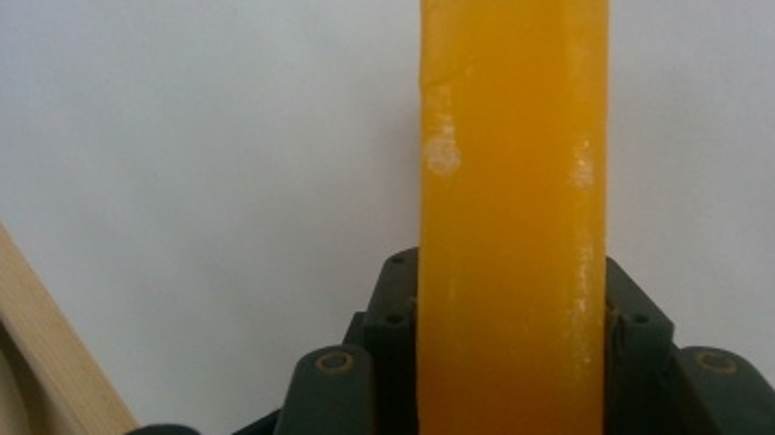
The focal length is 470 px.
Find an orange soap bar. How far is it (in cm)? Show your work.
Position in the image: (511, 254)
Edges: (421, 258), (603, 260)
Apparent size = sqrt((603 - 421)**2 + (260 - 258)**2) = 182 px
True size ~ 2.2 cm
Depth = focal length * true size / apparent size = 470 * 2.2 / 182 = 5.7 cm
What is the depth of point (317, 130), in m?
0.137
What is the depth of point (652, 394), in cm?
7.3
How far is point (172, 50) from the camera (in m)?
0.136
